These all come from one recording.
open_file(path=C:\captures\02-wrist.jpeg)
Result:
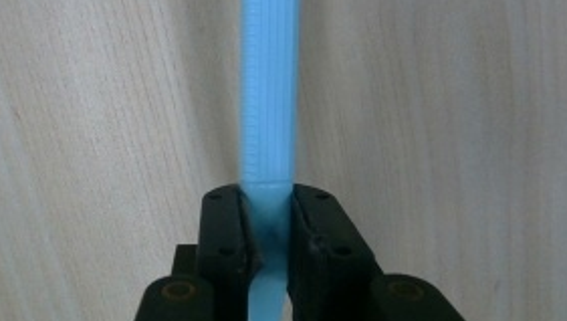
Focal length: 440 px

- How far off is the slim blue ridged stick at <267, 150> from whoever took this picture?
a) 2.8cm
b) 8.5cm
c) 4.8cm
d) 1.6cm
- b)
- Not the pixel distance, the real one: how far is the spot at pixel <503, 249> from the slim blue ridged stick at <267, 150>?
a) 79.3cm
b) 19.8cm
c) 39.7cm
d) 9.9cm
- d)
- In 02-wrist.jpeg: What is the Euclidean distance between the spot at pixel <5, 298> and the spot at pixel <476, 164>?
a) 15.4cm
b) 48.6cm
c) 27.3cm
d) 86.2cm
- a)
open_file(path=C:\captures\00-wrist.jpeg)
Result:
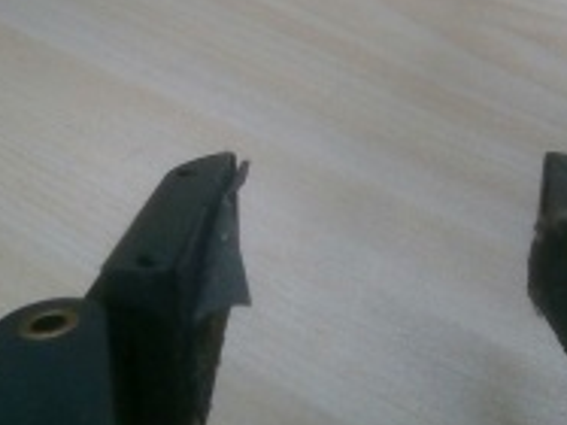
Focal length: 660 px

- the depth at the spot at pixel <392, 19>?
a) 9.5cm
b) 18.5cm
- b)
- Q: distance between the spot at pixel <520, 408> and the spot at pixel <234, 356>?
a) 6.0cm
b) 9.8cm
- a)
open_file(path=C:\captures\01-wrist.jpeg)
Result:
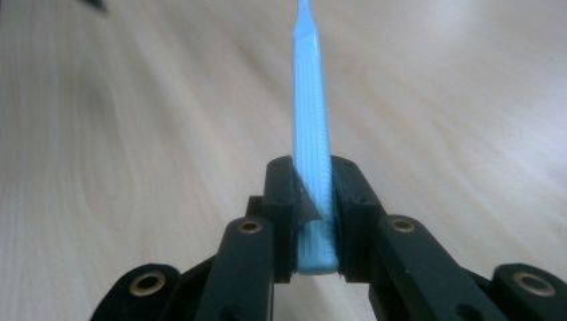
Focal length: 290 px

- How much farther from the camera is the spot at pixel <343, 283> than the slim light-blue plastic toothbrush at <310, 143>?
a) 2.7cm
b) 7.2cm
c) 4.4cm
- c)
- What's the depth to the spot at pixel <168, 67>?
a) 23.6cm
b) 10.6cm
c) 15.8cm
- a)
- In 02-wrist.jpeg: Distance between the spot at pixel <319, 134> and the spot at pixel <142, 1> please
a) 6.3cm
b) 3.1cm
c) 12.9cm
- a)
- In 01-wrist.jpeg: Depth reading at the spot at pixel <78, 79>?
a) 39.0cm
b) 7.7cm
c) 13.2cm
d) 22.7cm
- d)
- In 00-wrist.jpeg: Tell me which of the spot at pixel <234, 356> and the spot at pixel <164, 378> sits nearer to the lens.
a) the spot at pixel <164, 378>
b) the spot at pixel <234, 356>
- a)
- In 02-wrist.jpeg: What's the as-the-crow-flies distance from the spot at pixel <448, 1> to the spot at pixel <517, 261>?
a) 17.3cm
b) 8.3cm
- b)
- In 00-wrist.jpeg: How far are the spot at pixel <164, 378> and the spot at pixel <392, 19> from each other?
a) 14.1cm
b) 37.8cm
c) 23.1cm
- a)
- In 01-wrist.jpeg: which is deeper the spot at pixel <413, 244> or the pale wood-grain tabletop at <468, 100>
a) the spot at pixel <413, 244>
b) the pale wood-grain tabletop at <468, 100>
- b)
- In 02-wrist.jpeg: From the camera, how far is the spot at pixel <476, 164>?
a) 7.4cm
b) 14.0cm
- b)
